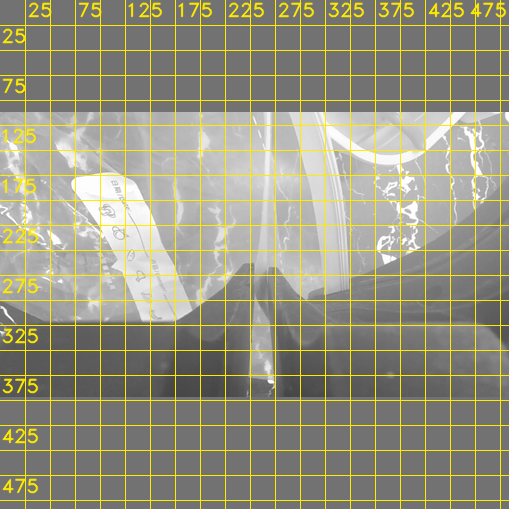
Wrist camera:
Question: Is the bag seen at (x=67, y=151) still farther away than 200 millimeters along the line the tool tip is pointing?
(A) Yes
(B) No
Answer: B

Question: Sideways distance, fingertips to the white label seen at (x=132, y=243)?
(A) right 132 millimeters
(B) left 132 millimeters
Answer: B

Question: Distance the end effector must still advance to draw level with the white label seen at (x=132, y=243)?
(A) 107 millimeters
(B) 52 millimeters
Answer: A

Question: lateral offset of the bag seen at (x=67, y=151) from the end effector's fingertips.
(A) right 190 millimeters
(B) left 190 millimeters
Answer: B

